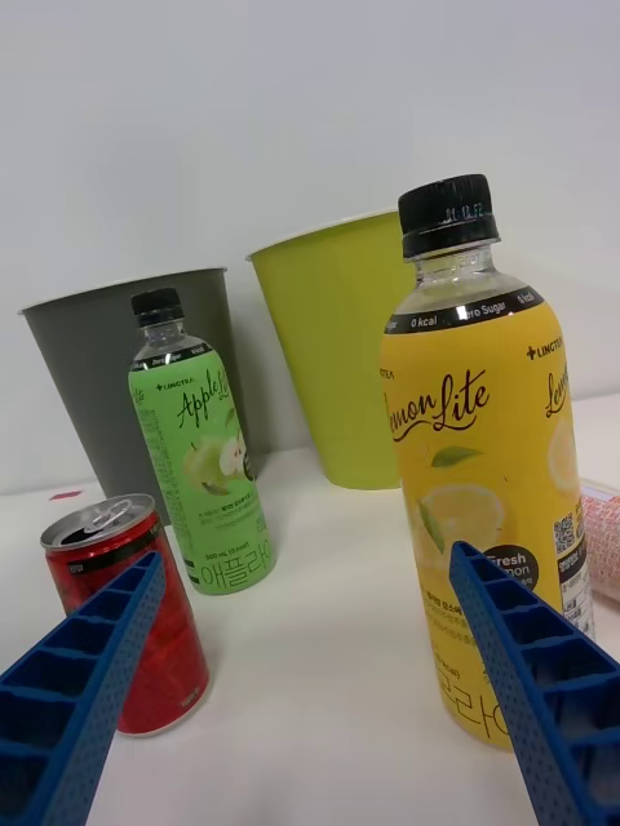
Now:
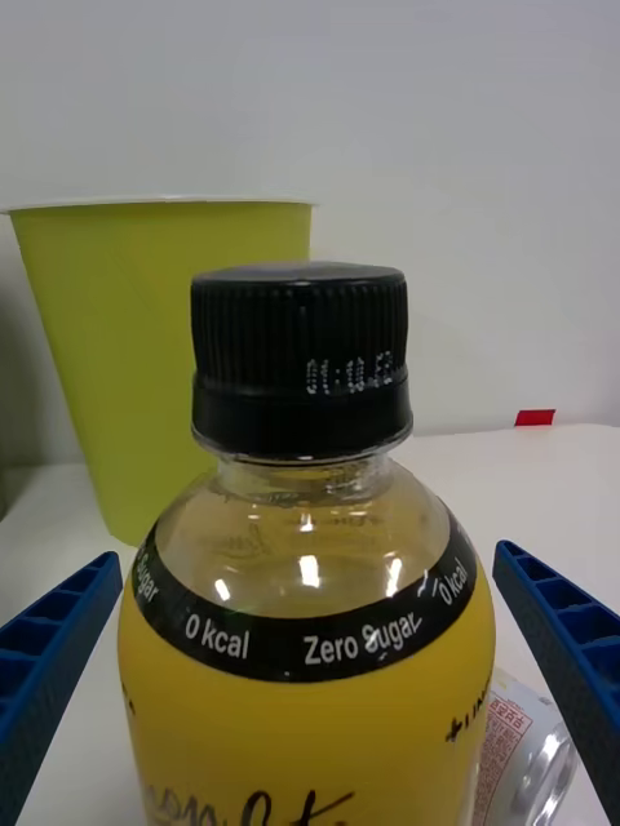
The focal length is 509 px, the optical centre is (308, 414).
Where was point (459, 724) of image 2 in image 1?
[533, 350]
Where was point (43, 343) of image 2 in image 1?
[268, 357]
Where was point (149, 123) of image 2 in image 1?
[327, 179]
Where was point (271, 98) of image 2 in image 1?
[416, 134]
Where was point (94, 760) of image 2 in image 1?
[351, 589]
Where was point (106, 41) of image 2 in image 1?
[294, 133]
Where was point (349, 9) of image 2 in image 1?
[469, 49]
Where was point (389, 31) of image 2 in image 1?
[506, 53]
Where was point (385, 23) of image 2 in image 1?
[501, 48]
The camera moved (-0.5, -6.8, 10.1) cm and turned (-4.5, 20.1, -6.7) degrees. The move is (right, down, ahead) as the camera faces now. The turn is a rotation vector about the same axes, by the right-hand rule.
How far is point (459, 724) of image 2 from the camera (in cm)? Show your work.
Same point in image 1: (533, 350)
Lens distortion: small
With the camera's turn undone = (533, 350) rotated by (4.5, -20.1, 6.7) degrees = (350, 331)
Disparity in y = 331 - 724 = -393 px
Pixels from centre = 331 - 414 = -83 px
Depth = (focal length * move down - pixels from centre * move ahead) / disparity = (509 * (-6.8) - (-83) * 10.1) / (-393) = (-3461.2 - (-838.3)) / (-393) = -2622.9 / (-393) = 6.7 cm
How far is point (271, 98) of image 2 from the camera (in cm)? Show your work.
Same point in image 1: (416, 134)
Lens distortion: small
With the camera's turn undone = (416, 134) rotated by (4.5, -20.1, 6.7) degrees = (272, 91)
Disparity in y = 91 - 98 = -7 px, too small to triangulate
Estimated depth: about 40.0 cm
